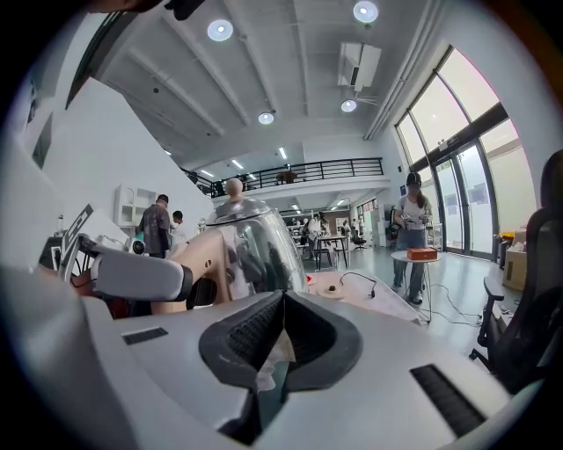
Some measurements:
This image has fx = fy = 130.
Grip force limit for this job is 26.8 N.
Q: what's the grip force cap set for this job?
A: The grip force limit is 26.8 N.
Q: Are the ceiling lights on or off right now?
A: The ceiling lights are on.
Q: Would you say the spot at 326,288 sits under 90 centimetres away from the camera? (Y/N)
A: Y.
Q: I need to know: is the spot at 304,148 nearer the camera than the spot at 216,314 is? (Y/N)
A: N.
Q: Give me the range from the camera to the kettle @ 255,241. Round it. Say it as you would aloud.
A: Thirteen centimetres.
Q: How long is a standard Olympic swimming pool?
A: 50 metres
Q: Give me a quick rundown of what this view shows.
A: A fisheye wrist view with dark gripper jaws in front of a clear glass kettle, in a bright, high-ceilinged workspace with several people and an office chair in the background.
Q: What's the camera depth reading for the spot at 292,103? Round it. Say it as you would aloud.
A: Three hundred sixty-nine centimetres.
